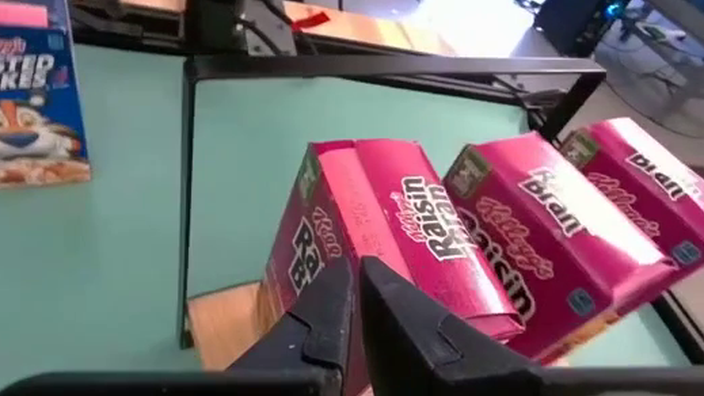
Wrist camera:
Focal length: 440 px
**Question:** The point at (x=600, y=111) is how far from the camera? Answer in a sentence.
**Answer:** The estimated depth of the point at (x=600, y=111) from the camera is 260.0 centimetres.

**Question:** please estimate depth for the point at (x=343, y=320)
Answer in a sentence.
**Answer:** The range from the camera to the point at (x=343, y=320) is 7.3 centimetres.

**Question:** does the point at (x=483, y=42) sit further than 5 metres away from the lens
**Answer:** no

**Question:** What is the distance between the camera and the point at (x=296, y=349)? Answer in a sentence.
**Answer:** The point at (x=296, y=349) appears at a camera distance of 6.3 centimetres.

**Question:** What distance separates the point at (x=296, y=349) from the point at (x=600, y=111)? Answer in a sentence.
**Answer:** Between the point at (x=296, y=349) and the point at (x=600, y=111), the distance is 294.9 centimetres.

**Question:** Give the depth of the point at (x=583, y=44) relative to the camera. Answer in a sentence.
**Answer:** The depth of the point at (x=583, y=44) is 305.6 centimetres.

